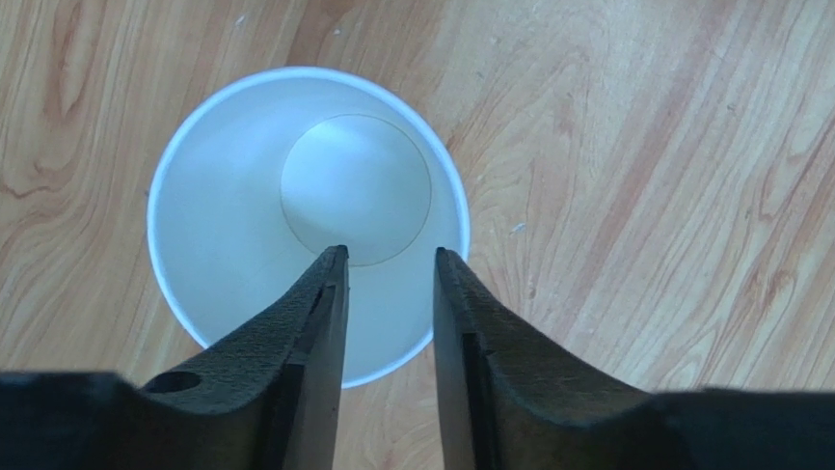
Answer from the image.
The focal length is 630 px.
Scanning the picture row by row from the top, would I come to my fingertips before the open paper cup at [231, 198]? No.
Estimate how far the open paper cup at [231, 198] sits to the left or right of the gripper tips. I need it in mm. 54 mm left.
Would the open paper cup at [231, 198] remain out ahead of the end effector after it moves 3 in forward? No.
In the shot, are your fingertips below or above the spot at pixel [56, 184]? Below.
